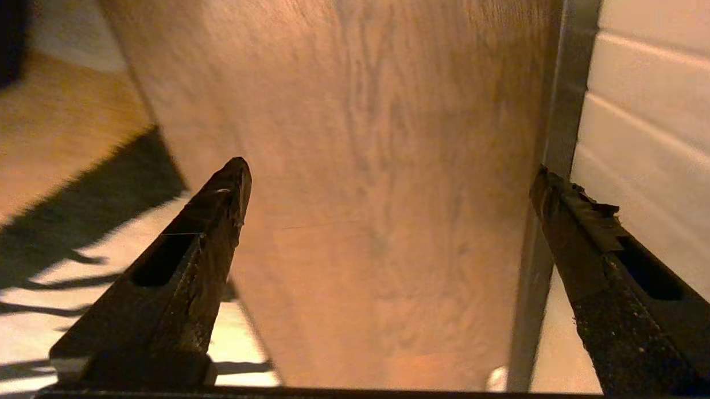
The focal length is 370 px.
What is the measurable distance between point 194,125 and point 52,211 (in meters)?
0.214

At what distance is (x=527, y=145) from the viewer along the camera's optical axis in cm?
44.0

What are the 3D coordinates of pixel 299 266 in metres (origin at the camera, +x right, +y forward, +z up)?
(-0.081, 0.549, -0.100)

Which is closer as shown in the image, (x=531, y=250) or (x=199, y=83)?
(x=199, y=83)

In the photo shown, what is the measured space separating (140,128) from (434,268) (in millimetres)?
427

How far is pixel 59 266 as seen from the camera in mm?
496

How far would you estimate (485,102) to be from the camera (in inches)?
16.27

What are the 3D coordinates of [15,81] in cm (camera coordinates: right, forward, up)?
(-34.8, 37.9, 12.2)

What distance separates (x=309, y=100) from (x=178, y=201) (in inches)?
8.54

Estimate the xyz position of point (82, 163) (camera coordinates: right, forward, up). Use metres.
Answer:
(-0.321, 0.435, 0.043)

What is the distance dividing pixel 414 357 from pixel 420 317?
106 millimetres

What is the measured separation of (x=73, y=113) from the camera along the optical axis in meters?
0.407

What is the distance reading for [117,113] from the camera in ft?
1.364

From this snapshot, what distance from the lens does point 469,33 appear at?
375 mm

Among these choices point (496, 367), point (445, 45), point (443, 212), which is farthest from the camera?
point (496, 367)

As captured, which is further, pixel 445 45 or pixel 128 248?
pixel 128 248

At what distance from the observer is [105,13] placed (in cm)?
36.7

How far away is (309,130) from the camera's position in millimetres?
434

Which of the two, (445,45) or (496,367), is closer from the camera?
(445,45)

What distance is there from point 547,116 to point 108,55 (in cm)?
48.2

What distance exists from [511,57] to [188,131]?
14.58 inches

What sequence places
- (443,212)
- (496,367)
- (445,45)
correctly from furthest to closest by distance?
(496,367)
(443,212)
(445,45)

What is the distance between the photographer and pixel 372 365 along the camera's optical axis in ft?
2.212
